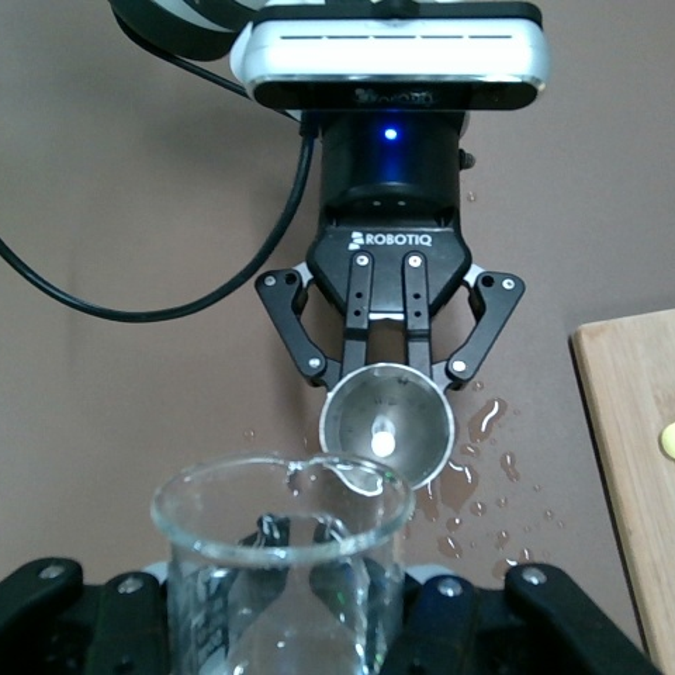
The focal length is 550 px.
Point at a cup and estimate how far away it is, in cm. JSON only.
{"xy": [287, 573], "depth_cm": 10.6}
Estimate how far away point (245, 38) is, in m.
0.211
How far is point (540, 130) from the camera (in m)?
0.406
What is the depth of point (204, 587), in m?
0.105
